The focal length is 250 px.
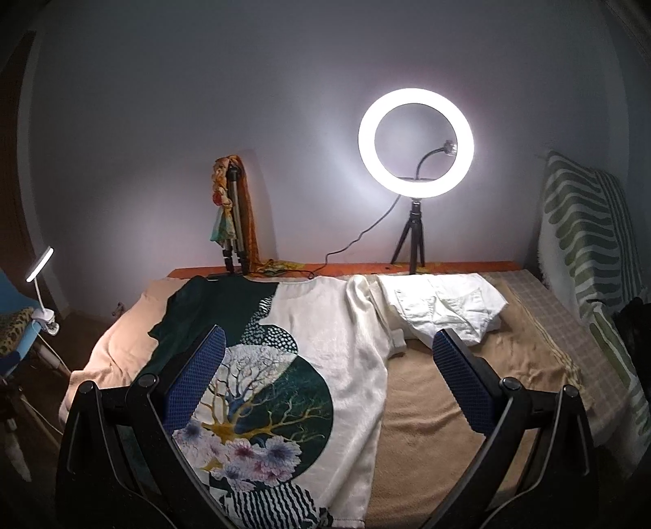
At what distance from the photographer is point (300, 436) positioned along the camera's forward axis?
25.8cm

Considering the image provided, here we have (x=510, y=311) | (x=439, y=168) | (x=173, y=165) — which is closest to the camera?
(x=510, y=311)

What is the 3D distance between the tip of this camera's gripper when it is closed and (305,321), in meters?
0.36

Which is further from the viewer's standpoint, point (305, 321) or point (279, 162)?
point (279, 162)

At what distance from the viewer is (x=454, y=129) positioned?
1.355ft

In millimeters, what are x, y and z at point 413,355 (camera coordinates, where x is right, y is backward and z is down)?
(145, -375, 163)

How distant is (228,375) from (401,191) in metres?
0.51

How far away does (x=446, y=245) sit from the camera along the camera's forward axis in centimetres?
66.1

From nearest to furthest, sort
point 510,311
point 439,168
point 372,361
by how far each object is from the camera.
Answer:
point 372,361 < point 510,311 < point 439,168

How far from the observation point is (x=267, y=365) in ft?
1.22

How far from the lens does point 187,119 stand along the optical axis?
1.763 feet

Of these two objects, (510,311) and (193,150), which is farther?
(193,150)

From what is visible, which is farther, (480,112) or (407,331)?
(480,112)

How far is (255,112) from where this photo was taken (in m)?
0.53

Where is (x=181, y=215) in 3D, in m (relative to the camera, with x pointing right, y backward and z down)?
(-0.436, -0.659, -0.123)

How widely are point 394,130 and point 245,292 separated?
20.18 inches

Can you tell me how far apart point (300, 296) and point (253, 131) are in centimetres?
42.3

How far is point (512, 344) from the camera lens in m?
0.35

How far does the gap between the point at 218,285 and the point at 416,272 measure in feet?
1.71

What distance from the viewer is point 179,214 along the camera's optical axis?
0.66 metres

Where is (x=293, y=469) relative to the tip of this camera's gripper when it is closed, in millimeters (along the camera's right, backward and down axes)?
(-39, -82, 213)

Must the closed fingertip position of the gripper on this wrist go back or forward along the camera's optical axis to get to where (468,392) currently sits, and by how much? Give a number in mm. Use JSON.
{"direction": "back", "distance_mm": 58}

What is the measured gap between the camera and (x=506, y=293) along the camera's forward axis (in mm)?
496

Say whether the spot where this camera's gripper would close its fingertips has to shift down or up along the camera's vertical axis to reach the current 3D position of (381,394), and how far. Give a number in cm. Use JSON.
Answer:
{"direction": "down", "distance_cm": 15.1}

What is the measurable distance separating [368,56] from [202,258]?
73.8cm

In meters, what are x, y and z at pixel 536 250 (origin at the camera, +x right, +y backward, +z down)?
(0.716, -0.626, -0.020)

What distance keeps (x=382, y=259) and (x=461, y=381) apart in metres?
0.62
